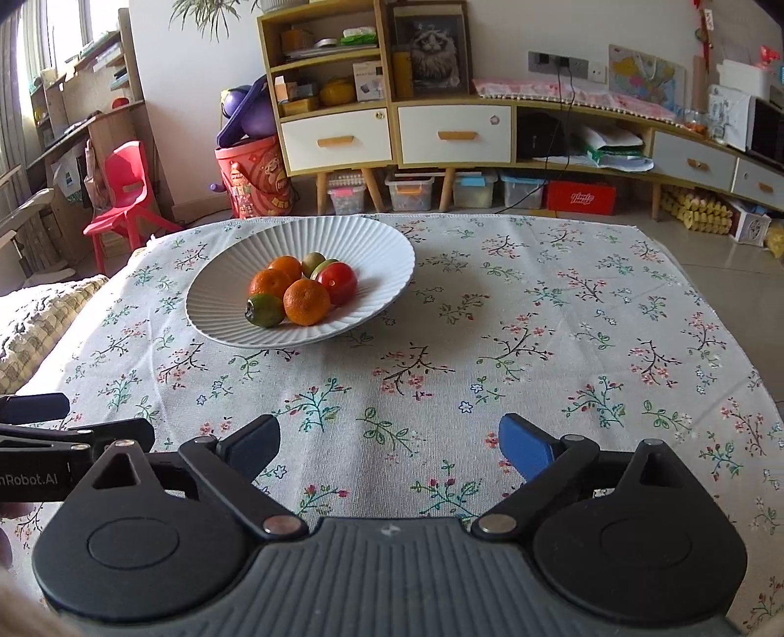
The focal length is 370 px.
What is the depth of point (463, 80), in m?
1.070
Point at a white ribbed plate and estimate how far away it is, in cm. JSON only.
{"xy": [226, 284], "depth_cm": 32.7}
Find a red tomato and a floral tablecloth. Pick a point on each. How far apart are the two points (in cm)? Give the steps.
Red tomato: at (338, 282), depth ≈ 28.3 cm
Floral tablecloth: at (539, 343), depth ≈ 26.9 cm
Difference across the image ≈ 16.4 cm
Depth difference = 28.3 - 26.9 = 1.4 cm
Distance = sqrt(difference across the image^2 + depth difference^2) = sqrt(16.4^2 + 1.4^2) = 16.5 cm
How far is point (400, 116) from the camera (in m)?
0.989
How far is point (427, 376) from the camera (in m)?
0.252
